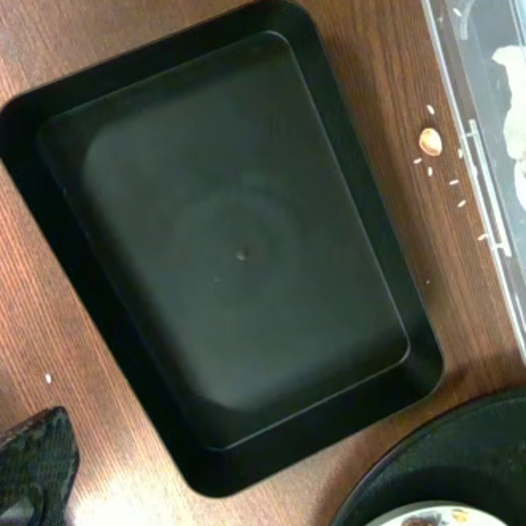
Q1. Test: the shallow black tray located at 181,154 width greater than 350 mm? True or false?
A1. false

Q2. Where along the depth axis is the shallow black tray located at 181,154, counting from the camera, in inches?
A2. About 13 in from the camera.

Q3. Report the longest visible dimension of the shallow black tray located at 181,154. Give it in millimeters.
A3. Maybe 283 mm.

